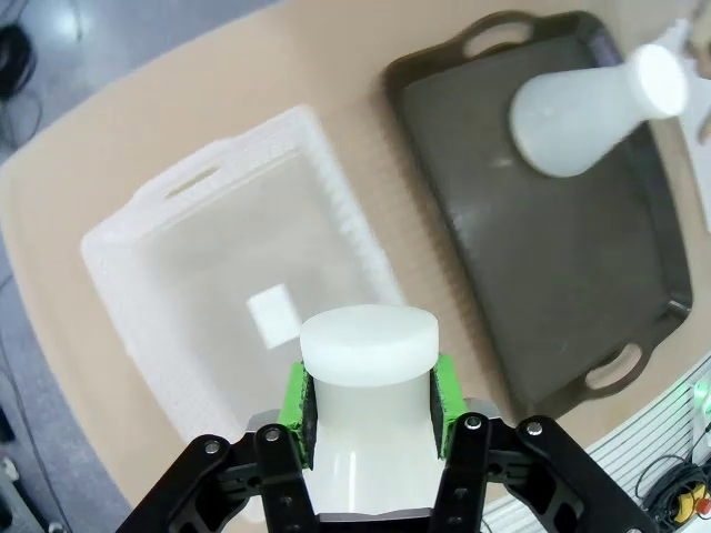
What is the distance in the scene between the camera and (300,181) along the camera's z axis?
354mm

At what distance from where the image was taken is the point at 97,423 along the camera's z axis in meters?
0.362

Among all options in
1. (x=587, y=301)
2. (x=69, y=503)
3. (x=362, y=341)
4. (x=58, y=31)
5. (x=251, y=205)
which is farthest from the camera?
(x=69, y=503)

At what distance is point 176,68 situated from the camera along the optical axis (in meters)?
0.333

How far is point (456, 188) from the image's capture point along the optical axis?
36.4cm

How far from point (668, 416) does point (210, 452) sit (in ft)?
2.910

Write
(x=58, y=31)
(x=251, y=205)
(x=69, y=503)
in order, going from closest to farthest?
1. (x=251, y=205)
2. (x=58, y=31)
3. (x=69, y=503)

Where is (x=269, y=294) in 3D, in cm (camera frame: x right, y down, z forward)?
(-7.9, 2.2, 36.2)

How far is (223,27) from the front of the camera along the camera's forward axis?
333mm

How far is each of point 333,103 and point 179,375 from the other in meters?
0.285

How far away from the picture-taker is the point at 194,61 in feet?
1.095

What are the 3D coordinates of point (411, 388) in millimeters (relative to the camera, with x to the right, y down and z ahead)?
(19, 40, 133)

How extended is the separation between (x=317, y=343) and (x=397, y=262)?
0.242 meters

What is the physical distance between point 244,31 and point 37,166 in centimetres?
26.5

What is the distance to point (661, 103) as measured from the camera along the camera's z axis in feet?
0.639

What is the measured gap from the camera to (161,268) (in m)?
0.351

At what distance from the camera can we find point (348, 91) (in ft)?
1.148

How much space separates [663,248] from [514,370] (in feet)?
0.810

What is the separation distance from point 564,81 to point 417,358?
286 mm

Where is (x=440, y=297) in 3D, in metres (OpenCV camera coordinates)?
(0.081, 0.025, 0.377)

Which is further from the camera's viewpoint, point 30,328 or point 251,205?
point 30,328

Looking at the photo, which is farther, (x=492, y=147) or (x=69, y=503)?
(x=69, y=503)

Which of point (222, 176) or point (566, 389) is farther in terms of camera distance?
point (566, 389)
